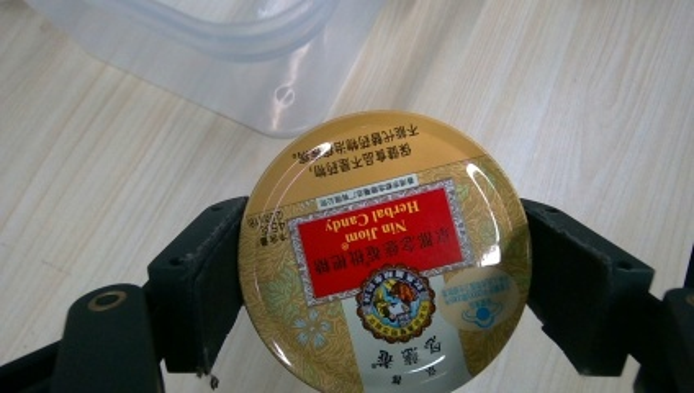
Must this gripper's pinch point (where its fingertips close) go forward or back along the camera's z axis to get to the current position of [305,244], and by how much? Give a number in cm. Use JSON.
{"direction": "back", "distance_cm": 3.3}

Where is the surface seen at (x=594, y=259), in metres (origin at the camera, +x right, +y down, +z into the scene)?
(0.049, 0.012, 0.069)

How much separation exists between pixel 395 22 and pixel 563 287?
0.21m

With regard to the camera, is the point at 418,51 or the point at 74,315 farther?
the point at 418,51

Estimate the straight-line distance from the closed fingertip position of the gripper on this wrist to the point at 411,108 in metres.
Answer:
0.13

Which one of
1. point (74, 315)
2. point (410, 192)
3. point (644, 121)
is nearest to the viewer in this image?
point (74, 315)

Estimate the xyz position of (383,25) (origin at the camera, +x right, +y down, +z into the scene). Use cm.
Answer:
(2.4, -11.4, 23.5)

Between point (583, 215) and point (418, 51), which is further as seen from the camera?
point (418, 51)

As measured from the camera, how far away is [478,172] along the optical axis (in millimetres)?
81

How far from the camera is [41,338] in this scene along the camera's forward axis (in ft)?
0.62

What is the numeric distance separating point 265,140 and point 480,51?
151 mm

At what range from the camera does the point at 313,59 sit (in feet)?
0.74

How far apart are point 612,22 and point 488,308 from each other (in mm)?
261

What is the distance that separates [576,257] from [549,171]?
0.16 metres

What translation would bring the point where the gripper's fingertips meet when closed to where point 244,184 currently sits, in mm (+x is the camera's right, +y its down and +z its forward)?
(-70, -15, 96)

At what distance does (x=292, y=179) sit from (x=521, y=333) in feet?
0.58

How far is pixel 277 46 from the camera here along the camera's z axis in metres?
0.23

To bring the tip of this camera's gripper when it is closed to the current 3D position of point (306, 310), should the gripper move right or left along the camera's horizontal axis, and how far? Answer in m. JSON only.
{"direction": "left", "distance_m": 0.019}

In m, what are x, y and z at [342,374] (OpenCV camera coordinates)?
(-0.001, 0.039, 0.078)

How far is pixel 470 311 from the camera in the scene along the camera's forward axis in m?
0.08

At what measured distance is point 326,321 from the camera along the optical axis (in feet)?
0.26

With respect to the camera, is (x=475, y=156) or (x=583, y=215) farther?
(x=583, y=215)

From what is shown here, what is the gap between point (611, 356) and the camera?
7.0 centimetres

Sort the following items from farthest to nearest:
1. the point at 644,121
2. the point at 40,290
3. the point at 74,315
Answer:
the point at 644,121 → the point at 40,290 → the point at 74,315

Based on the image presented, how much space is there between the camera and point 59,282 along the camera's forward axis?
196 mm

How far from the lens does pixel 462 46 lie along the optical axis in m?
0.23
